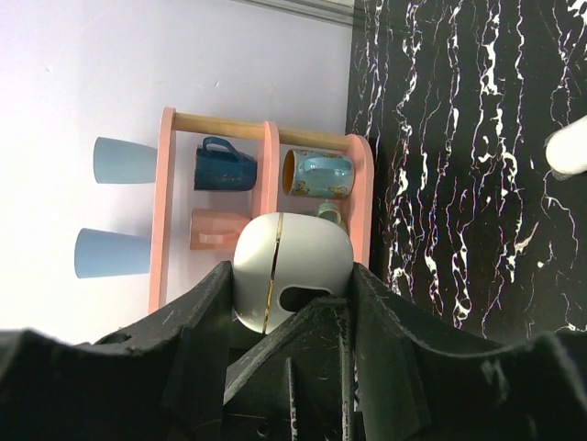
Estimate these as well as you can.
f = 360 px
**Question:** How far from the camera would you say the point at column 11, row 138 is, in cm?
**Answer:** 64.1

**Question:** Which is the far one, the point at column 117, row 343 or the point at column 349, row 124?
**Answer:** point at column 349, row 124

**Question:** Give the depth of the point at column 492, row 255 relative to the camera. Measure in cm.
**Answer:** 38.1

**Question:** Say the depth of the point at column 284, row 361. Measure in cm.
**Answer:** 13.8

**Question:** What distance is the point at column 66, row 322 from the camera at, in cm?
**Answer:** 68.4

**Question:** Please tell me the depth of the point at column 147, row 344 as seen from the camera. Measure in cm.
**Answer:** 6.8

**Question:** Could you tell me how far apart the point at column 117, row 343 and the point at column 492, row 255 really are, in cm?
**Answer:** 39.4

